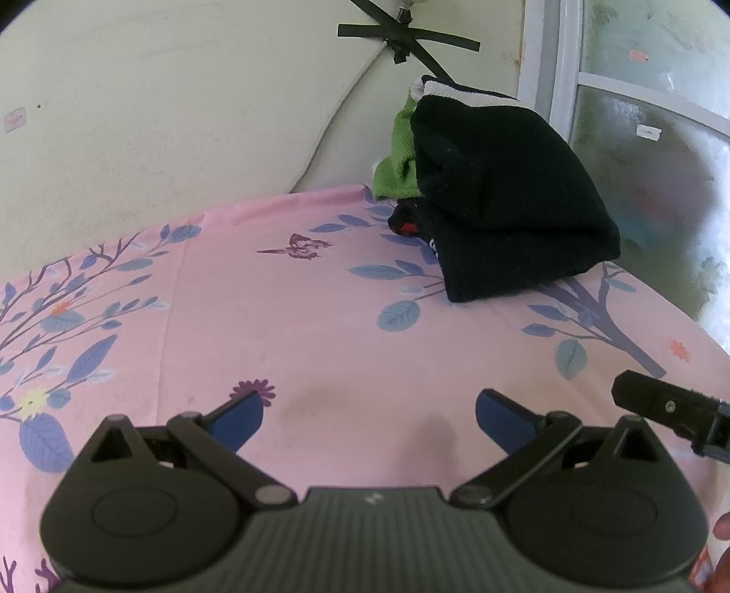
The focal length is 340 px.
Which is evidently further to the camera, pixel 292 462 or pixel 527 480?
pixel 292 462

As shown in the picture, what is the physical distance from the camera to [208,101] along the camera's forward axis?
1.026 feet

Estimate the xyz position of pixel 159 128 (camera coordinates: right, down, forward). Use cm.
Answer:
(-25.3, -21.6, 30.2)

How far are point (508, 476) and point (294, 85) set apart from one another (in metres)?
0.448

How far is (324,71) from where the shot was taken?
35.3cm

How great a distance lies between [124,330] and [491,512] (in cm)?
28.0

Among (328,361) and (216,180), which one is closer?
(328,361)

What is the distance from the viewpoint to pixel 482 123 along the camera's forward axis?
0.909ft

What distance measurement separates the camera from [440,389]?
19.3 centimetres

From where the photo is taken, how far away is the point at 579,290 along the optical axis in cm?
29.6

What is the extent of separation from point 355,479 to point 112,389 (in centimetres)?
16.9

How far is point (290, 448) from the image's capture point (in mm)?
157

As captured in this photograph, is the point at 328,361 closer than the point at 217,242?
Yes

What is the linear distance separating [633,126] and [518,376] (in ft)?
1.510

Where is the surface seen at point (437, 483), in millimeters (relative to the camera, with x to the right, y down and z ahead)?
(32, 83, 143)

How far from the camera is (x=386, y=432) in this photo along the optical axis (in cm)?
16.7

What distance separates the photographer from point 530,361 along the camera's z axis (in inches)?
8.40

